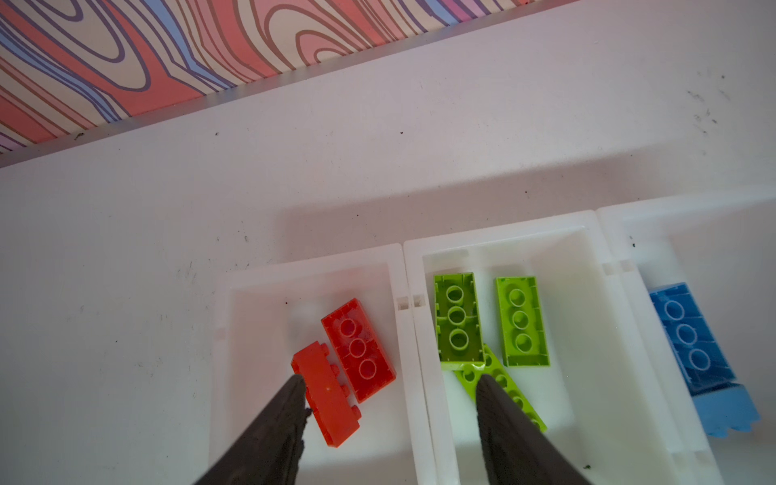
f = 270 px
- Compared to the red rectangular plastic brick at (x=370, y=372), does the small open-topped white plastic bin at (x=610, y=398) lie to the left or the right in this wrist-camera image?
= right
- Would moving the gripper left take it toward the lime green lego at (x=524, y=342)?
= Nope
